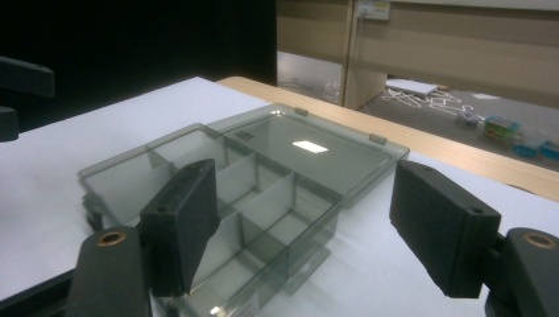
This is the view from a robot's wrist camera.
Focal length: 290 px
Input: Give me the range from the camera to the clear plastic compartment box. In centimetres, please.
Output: The clear plastic compartment box sits about 25.7 cm away.
